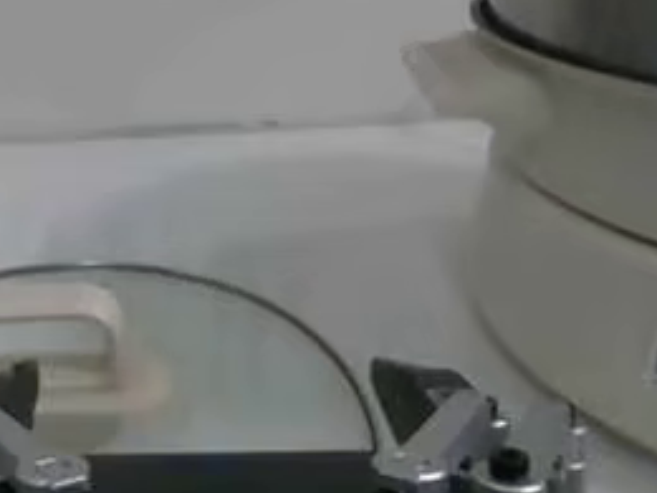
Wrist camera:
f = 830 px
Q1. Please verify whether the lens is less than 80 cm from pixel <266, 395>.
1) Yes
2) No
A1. 1) Yes

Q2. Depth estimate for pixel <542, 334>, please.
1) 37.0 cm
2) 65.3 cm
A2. 1) 37.0 cm

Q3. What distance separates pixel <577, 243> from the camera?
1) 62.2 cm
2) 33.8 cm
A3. 2) 33.8 cm

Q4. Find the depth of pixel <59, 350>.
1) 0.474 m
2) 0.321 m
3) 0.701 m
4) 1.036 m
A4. 2) 0.321 m

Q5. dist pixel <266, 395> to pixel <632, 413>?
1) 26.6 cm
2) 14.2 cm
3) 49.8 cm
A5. 2) 14.2 cm

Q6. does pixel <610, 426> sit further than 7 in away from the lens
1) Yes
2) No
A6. 1) Yes

